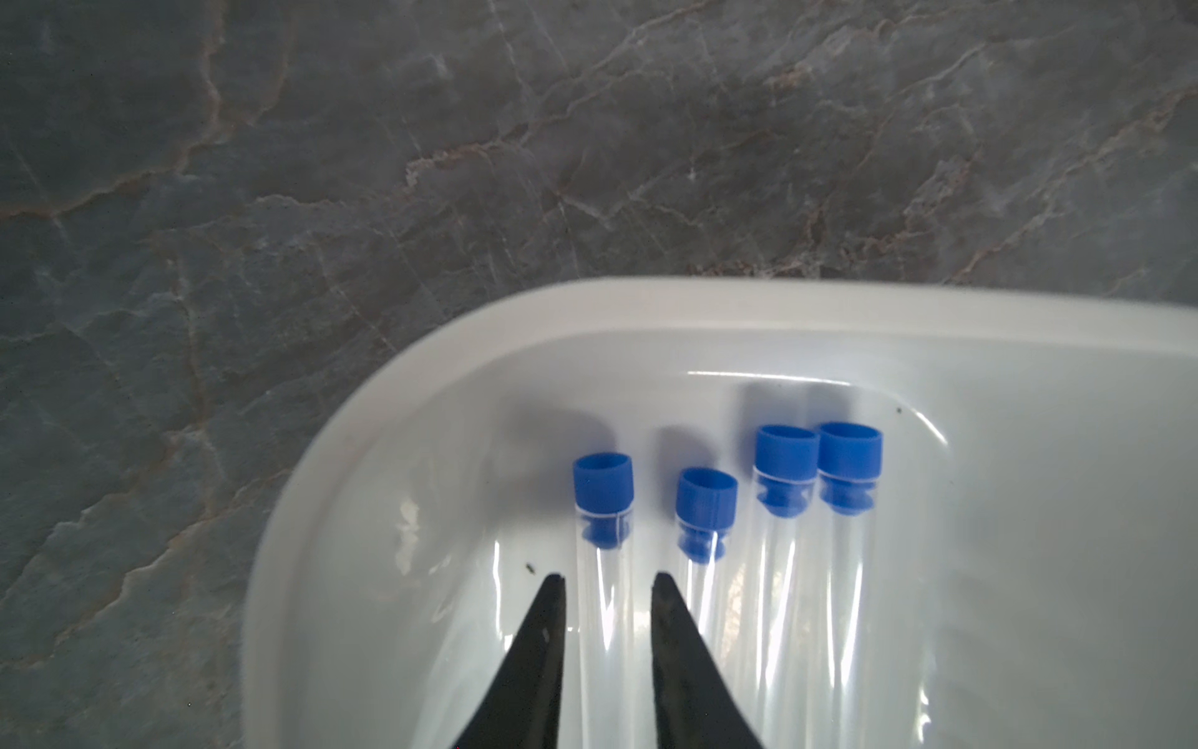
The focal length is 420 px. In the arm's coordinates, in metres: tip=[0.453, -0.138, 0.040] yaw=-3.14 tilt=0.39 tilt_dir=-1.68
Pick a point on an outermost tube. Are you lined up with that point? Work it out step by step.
Outermost tube: pixel (608, 623)
Going straight down, the gripper lands at: (600, 552)
Gap right in the picture ≈ 0.002 m
Gap up in the picture ≈ -0.020 m
Picture right, in the arm's axes = (cos(yaw), sin(yaw)) = (cos(-3.14), sin(-3.14)) = (-1.000, -0.002)
Picture up, in the arm's axes = (-sin(yaw), cos(yaw)) = (0.002, -1.000)
Move = gap right × picture right + gap up × picture up = 0.002 × (-1.000, -0.002) + (-0.020) × (0.002, -1.000) = (-0.002, 0.020) m
Goal = tip + move = (0.453, -0.138) + (-0.002, 0.020) = (0.451, -0.118) m
Length of the move = √((-0.002)² + 0.020²) = 0.02010 m
Lined up (within 0.02 m)? 0.02010 ≥ 0.02, so no
